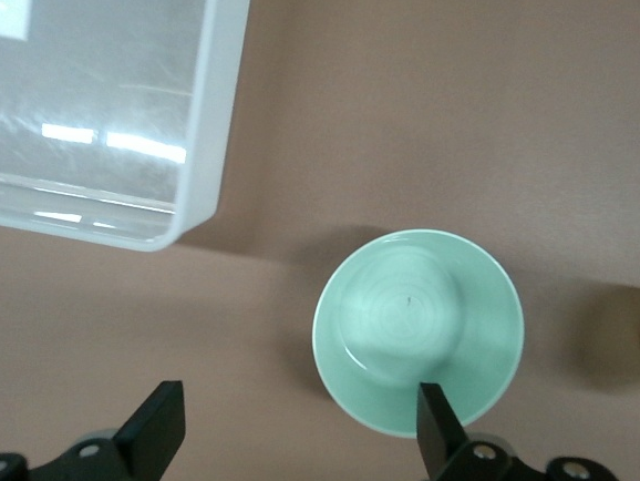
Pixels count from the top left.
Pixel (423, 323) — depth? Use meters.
It's about 0.283 meters away.
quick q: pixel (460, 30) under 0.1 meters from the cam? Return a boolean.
false
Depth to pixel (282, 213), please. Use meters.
I'd estimate 0.277 meters.
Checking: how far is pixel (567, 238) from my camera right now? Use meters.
Somewhere near 0.280 meters.
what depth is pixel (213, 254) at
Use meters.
Somewhere near 0.278 meters.
